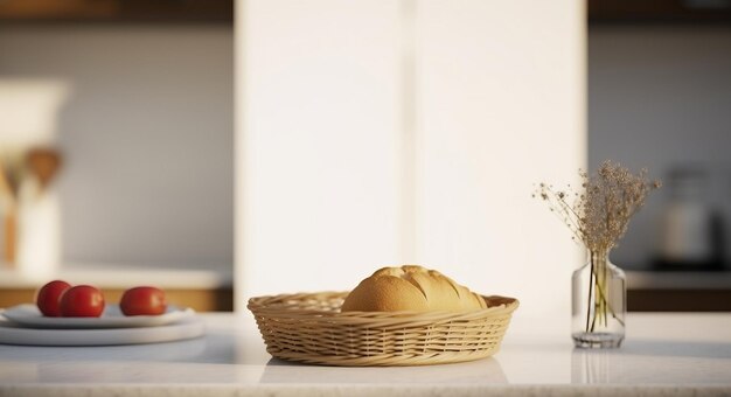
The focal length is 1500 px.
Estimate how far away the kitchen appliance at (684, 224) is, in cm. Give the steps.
Edge pixels: (689, 165), (689, 270)
Physical span ≈ 26.9 cm
Span in the image = 270 − 165 = 105 px
Depth = focal length × physical span / span in the image = 1500 × 26.9 / 105 = 384.3 cm
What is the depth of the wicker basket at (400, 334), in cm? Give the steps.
Edge pixels: (247, 307), (518, 307)
Physical span ≈ 30.9 cm
Span in the image = 518 − 247 = 271 px
Depth = focal length × physical span / span in the image = 1500 × 30.9 / 271 = 171.0 cm
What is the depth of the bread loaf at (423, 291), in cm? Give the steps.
Edge pixels: (341, 305), (487, 304)
Physical span ≈ 17.2 cm
Span in the image = √((487 − 341)² + (305 − 304)²) = 146 px
Depth = focal length × physical span / span in the image = 1500 × 17.2 / 146 = 176.7 cm
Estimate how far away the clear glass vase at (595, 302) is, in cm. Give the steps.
Edge pixels: (596, 256), (596, 348)
Physical span ≈ 11.6 cm
Span in the image = 348 − 256 = 92 px
Depth = focal length × physical span / span in the image = 1500 × 11.6 / 92 = 189.1 cm
